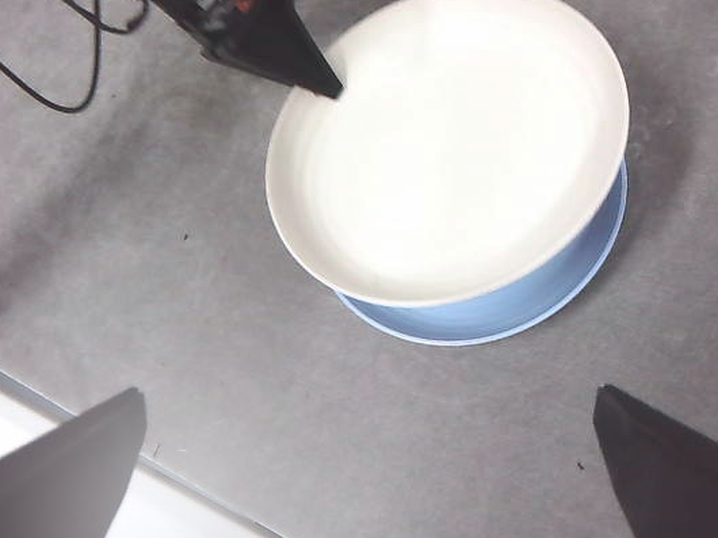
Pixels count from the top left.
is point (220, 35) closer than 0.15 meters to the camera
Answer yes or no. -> No.
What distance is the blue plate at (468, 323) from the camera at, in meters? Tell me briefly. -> Roughly 0.366 meters.
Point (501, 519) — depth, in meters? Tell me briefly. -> About 0.335 meters from the camera.
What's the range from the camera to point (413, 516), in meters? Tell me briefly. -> It's roughly 0.351 meters from the lens.
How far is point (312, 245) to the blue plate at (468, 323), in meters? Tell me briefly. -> I get 0.104 meters.
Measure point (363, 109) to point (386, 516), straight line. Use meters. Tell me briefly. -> Roughly 0.249 meters.
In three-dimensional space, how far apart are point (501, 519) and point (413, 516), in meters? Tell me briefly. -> Estimated: 0.050 meters.
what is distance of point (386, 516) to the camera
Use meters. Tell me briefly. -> Maybe 0.356 meters.
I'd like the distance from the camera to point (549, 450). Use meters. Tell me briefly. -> It's about 0.338 meters away.
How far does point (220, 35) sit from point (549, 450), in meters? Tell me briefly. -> My estimate is 0.293 meters.
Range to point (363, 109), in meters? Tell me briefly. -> 0.390 meters, roughly.
